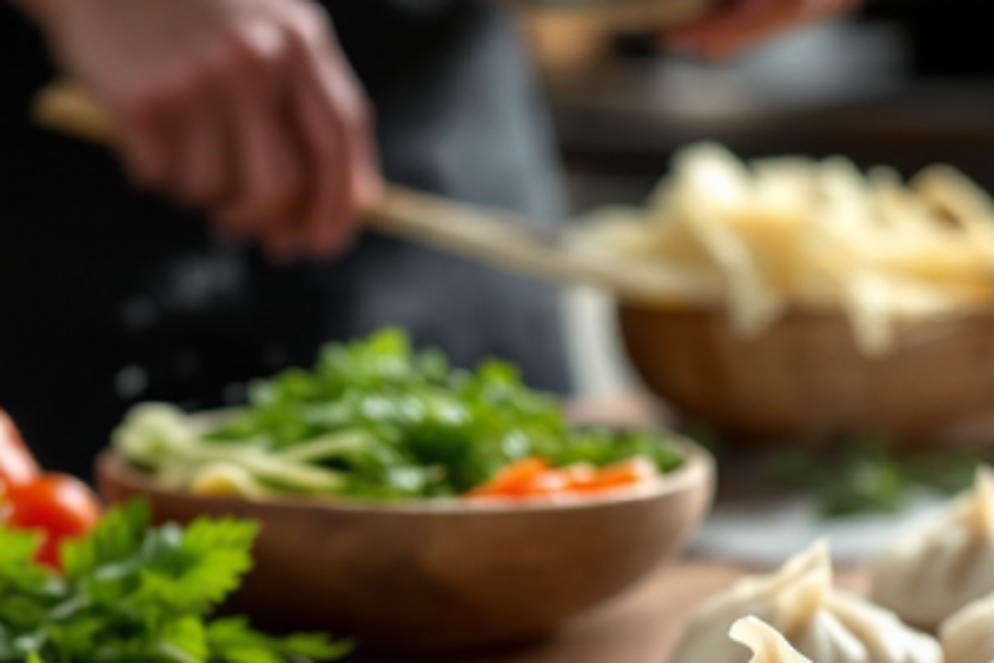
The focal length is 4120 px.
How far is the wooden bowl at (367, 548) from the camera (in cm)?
110.3
